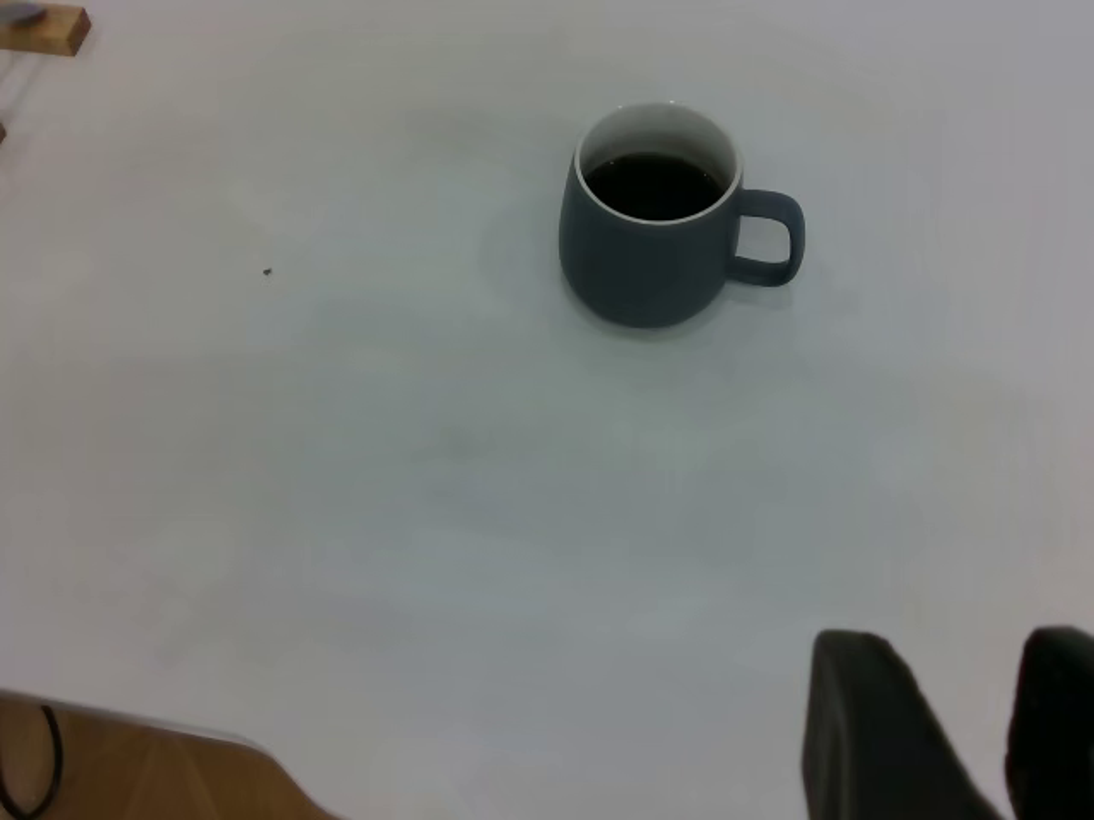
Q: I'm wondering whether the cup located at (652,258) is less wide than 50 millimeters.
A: no
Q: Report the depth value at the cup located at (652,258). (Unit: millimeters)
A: 513
